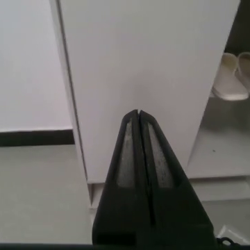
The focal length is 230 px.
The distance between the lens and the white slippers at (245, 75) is 57.3 cm.
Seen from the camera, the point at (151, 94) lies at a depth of 43.3 cm.
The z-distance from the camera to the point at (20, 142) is 88.3 cm.
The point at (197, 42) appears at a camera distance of 37.4 cm.
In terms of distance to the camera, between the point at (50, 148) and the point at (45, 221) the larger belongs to the point at (50, 148).
